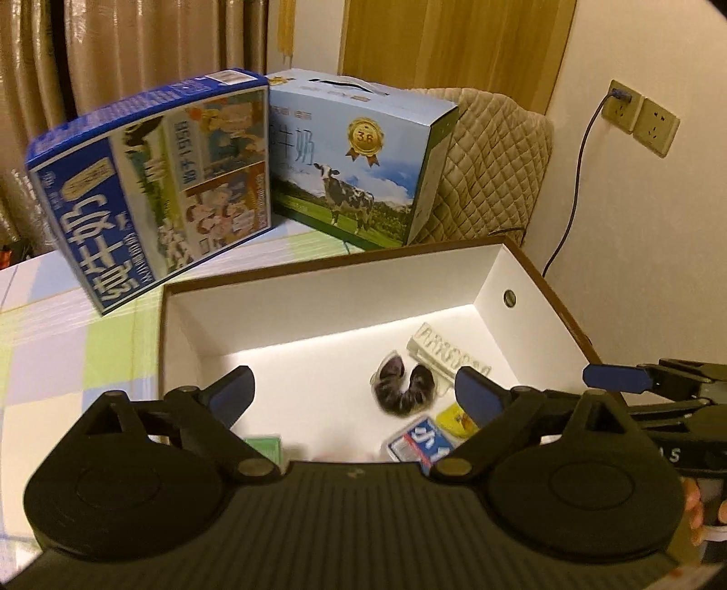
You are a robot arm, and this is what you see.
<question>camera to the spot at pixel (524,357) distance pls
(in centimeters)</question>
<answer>It's 33.5 cm away.</answer>
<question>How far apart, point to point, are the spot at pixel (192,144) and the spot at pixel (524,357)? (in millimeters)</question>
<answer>~427 mm</answer>
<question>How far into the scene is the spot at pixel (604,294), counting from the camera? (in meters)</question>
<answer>0.608 m.</answer>
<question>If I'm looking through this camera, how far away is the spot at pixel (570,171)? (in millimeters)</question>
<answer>Around 615 mm.</answer>
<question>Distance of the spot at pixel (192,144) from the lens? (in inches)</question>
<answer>Maybe 12.2 in.</answer>
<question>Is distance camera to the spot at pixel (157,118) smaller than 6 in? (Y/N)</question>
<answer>N</answer>
